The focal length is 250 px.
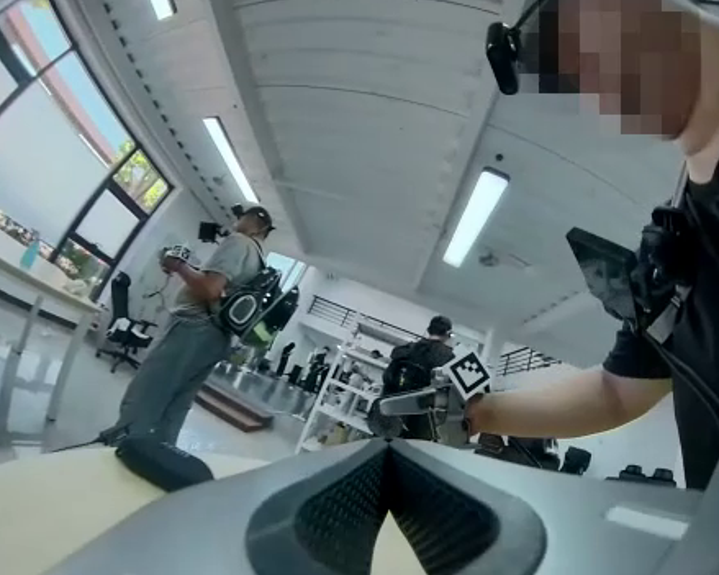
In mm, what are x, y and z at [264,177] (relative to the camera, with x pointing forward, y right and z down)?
(2913, -1173, -1357)

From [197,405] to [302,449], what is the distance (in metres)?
1.46

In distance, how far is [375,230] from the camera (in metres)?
3.19

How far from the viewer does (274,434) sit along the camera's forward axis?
2935 millimetres

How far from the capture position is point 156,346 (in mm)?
1039

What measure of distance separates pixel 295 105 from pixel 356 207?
129.1 centimetres

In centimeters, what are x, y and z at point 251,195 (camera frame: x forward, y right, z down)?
(294.9, -134.3, -114.9)

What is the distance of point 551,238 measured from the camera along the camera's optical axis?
2.02m

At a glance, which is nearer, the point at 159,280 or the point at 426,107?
the point at 426,107

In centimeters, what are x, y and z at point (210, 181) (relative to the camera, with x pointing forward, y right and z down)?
(381.0, -251.1, -182.1)

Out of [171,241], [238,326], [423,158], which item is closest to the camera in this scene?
[238,326]

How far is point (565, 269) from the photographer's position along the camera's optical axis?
2.21 meters

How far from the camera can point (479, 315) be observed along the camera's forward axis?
146.08 inches

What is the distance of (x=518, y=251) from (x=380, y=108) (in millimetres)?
1957

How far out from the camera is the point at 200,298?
3.810ft

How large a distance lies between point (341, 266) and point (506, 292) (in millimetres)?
2618

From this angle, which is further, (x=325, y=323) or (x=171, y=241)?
(x=325, y=323)

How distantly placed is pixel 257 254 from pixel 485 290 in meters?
3.06

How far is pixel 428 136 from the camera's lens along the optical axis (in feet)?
5.99

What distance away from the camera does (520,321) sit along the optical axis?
354.6 centimetres

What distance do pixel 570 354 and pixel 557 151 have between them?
369.1 cm

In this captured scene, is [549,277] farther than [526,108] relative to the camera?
Yes

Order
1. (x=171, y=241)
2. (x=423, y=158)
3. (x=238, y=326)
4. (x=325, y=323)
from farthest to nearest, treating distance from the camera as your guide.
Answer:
1. (x=325, y=323)
2. (x=171, y=241)
3. (x=423, y=158)
4. (x=238, y=326)
